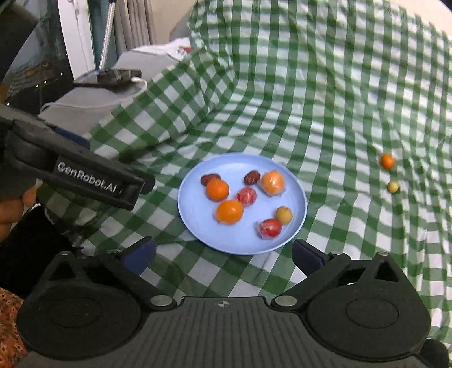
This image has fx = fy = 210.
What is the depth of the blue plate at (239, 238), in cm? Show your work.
Real span ≈ 19.5 cm
Opposite edges: (178, 195), (306, 213)
Apparent span = sqrt((306 - 178)^2 + (213 - 195)^2) = 129 px
Depth = focal length * real span / apparent span = 210 * 19.5 / 129 = 31.7 cm
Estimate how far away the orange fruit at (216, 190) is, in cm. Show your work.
Real span ≈ 3.7 cm
Opposite edges: (205, 190), (229, 190)
Apparent span = 229 - 205 = 24 px
Depth = focal length * real span / apparent span = 210 * 3.7 / 24 = 32.4 cm
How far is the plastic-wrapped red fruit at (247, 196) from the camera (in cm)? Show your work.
Real span ≈ 2.8 cm
Opposite edges: (240, 189), (253, 202)
Apparent span = sqrt((253 - 240)^2 + (202 - 189)^2) = 18 px
Depth = focal length * real span / apparent span = 210 * 2.8 / 18 = 32.7 cm
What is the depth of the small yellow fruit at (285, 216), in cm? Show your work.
Real span ≈ 2.7 cm
Opposite edges: (277, 208), (290, 221)
Apparent span = sqrt((290 - 277)^2 + (221 - 208)^2) = 18 px
Depth = focal length * real span / apparent span = 210 * 2.7 / 18 = 31.5 cm
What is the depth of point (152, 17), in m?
0.750
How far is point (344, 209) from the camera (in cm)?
31.9
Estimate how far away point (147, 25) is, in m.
0.754
